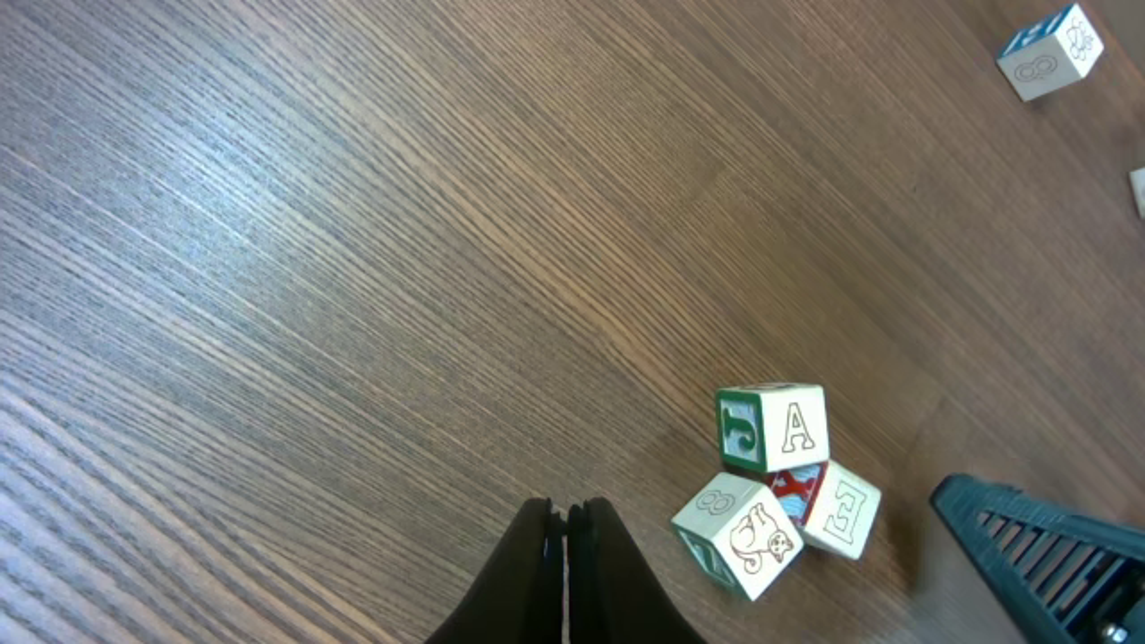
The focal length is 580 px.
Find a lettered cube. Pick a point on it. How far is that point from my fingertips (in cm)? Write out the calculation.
Where the fingertips would meet: pixel (567, 529), depth: about 9.5 cm
Lettered cube: pixel (773, 414), depth: about 21.5 cm
Ahead = object depth - fingertip depth = 21.5 - 9.5 = 12.0 cm
Right of the fingertips: about 7.5 cm
Down from the fingertips: about 0.0 cm
Straight-line distance = sqrt(ahead^2 + right^2 + down^2) = sqrt(12.0^2 + 7.5^2 + 0.0^2) = 14.2 cm
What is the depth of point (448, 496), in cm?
20.1
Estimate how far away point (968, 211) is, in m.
0.306
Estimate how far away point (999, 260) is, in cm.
31.2
